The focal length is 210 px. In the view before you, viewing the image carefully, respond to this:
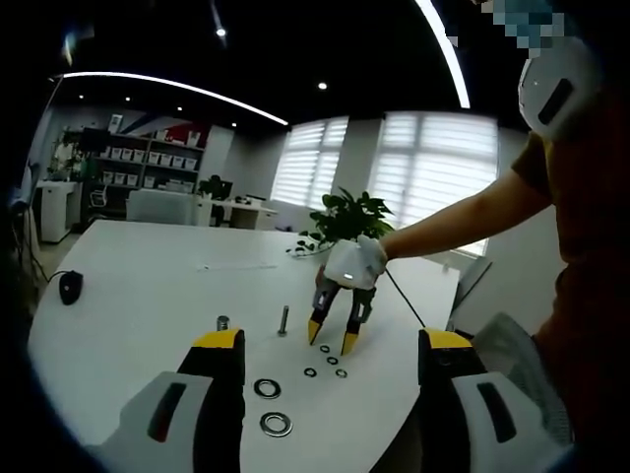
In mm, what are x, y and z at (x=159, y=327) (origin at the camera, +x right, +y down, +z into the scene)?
(-269, 141, 240)

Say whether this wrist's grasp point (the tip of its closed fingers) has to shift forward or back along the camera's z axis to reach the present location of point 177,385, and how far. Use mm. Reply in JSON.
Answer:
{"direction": "back", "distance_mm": 68}

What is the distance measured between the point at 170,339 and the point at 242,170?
18.311 ft

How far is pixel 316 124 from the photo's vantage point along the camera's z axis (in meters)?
3.674

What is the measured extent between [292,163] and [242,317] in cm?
411.6

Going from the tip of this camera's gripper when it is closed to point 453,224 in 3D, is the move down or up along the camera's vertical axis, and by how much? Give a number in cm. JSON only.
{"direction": "up", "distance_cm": 8.8}

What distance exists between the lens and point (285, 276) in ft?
2.122

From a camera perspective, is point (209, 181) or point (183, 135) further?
point (183, 135)

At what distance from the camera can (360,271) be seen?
0.904 ft

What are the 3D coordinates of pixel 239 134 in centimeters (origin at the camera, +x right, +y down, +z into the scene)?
(-224.4, -283.7, 469.1)

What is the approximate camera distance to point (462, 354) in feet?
0.224

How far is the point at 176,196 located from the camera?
1238 mm

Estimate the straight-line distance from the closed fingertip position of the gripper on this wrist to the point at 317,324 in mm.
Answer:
236

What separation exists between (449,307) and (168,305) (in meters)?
0.863

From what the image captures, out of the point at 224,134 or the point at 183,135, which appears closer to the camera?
the point at 183,135

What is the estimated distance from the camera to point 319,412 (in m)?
0.195

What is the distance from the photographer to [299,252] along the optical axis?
3.283 ft

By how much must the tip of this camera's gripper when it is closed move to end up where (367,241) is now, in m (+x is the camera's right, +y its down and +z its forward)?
(0.055, -0.058, 0.162)

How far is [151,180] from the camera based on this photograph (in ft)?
10.420

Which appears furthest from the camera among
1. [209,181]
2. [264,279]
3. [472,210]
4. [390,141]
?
[209,181]

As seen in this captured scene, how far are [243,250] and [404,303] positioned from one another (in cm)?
63.4

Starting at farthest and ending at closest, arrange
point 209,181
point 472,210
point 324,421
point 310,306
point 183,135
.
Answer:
point 183,135 > point 209,181 > point 310,306 > point 472,210 > point 324,421

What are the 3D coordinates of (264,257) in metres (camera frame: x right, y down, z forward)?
(-0.233, 0.063, 0.787)

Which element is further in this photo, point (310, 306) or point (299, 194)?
point (299, 194)

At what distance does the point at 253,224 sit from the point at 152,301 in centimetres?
312.0

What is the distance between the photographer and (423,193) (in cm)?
232.2

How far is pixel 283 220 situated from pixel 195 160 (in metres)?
2.677
